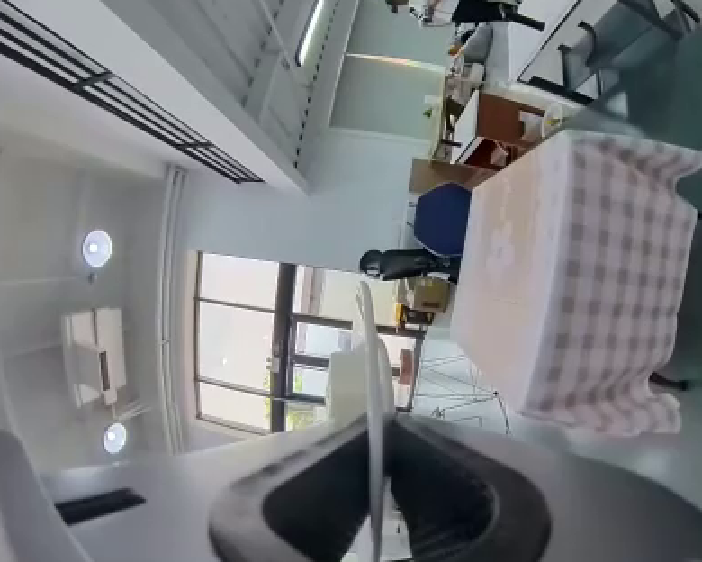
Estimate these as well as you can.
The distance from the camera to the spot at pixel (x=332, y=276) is 4.8m.
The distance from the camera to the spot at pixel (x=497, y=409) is 1.8m.
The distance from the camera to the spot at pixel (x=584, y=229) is 0.4m.
